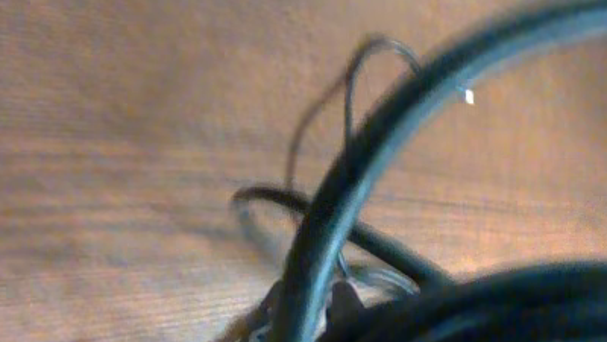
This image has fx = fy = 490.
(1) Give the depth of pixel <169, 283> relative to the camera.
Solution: 18.0 cm.
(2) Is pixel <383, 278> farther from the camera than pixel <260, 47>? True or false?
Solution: True.
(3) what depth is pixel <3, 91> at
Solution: 15.1 cm.
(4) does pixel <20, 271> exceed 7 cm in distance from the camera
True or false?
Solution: True.
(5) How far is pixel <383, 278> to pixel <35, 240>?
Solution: 16.2 cm.
